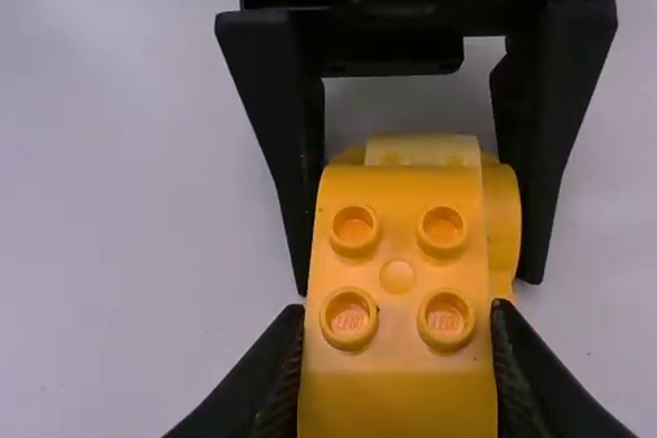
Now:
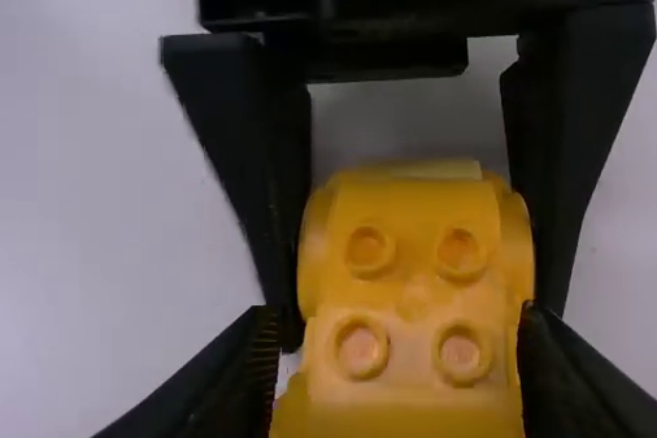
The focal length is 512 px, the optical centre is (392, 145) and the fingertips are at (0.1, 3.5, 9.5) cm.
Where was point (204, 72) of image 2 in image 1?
[254, 45]
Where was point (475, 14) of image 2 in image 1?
[473, 6]
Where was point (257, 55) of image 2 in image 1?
[300, 30]
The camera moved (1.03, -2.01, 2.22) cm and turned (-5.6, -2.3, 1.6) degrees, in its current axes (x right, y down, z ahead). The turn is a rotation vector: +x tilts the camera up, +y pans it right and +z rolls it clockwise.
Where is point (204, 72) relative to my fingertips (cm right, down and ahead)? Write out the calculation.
Same point in image 1: (254, 45)
Lens distortion: small
Without the rotation = (254, 45) rotated by (5.6, 2.3, -1.6) degrees = (269, -3)
Parallax in y = -3 - 72 = -75 px
Pixels from centre = -3 - 145 = -148 px
Depth = (focal length × move down - pixels from centre × move ahead) / parallax = (512 × (-2.01) - (-148) × 2.22) / (-75) = (-1029.12 - (-328.56)) / (-75) = -700.56 / (-75) = 9.3 cm
Right of the camera = (x - centre x) × depth / focal length = (204 - 392) × 9.3 / 512 = -3.4 cm
Down from the camera = (y - centre y) × depth / focal length = (72 - 145) × 9.3 / 512 = -1.3 cm
From the fingertips = (right, down, depth) - fingertips = (-3.4, -1.3, 9.3) - (0.1, 3.5, 9.5) = (-3.5, -4.8, -0.2) cm
Between the fingers? no
